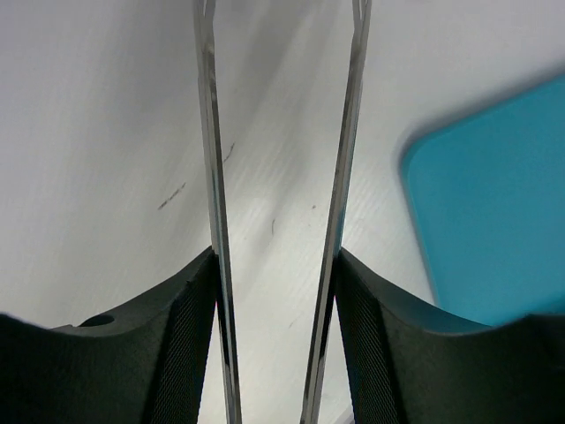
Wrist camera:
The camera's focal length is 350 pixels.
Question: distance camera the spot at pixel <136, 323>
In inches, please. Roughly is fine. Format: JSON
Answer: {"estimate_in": 3}

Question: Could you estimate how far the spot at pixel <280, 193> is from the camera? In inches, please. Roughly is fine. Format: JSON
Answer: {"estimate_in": 9}

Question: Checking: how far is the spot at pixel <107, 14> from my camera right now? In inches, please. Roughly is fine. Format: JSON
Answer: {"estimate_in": 7}

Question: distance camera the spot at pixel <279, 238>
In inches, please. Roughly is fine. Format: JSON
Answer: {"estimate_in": 9}

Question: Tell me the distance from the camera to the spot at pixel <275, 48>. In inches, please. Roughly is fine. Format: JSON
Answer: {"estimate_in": 7}

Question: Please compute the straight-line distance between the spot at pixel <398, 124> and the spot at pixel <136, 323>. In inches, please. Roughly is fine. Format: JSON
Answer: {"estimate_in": 7}

